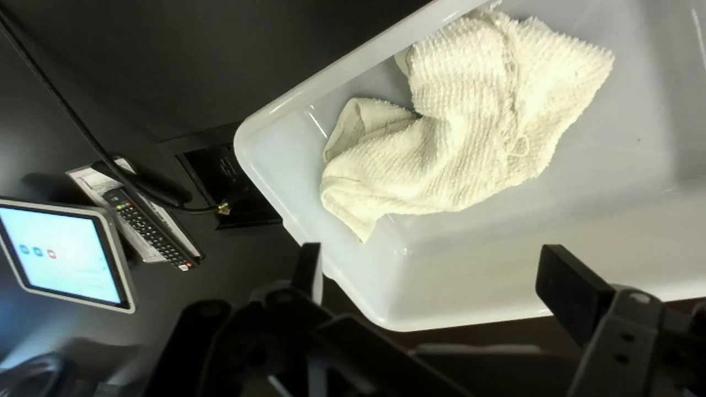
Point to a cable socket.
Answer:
(231, 188)

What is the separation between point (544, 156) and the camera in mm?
309

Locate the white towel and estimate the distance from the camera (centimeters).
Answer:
(463, 121), 28.6 centimeters

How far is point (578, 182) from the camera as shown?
0.361 meters

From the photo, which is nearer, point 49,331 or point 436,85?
point 436,85

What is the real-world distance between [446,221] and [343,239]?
4.59 inches

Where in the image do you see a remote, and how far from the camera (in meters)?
(149, 229), 0.576 meters

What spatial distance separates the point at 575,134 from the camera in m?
0.334

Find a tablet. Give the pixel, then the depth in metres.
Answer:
(61,254), 0.649 metres

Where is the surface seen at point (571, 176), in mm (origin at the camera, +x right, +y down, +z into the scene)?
(192, -21, 360)

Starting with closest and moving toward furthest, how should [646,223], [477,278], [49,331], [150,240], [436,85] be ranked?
[436,85] < [646,223] < [477,278] < [150,240] < [49,331]

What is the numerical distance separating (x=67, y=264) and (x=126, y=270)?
12.4 cm

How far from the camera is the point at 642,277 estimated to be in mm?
332

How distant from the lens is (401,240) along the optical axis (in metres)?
0.483

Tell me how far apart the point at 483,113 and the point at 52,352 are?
1.415 m

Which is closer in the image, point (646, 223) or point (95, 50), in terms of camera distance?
point (646, 223)

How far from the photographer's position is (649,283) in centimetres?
32.6

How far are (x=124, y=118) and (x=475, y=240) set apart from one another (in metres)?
0.436

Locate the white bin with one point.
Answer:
(389, 325)

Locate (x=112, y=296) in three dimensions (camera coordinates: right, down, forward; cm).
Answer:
(-39.0, 15.4, 64.9)

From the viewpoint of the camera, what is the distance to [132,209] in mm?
559

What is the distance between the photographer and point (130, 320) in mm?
848
